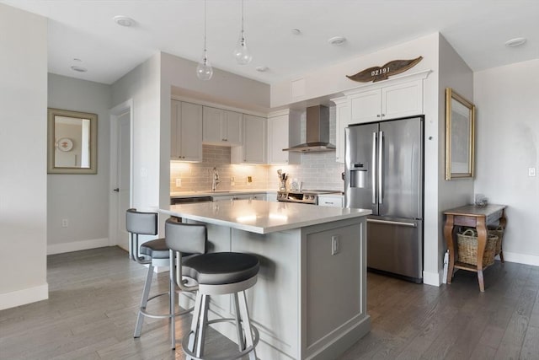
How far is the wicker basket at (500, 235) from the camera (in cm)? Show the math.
Edge pixels: (490, 225), (499, 254)
Real size: about 38.4 cm
Apparent size = sqrt((499 - 490)^2 + (254 - 225)^2) = 30 px
Focal length: about 300 px
Depth = focal length * real size / apparent size = 300 * 38.4 / 30 = 384.0 cm
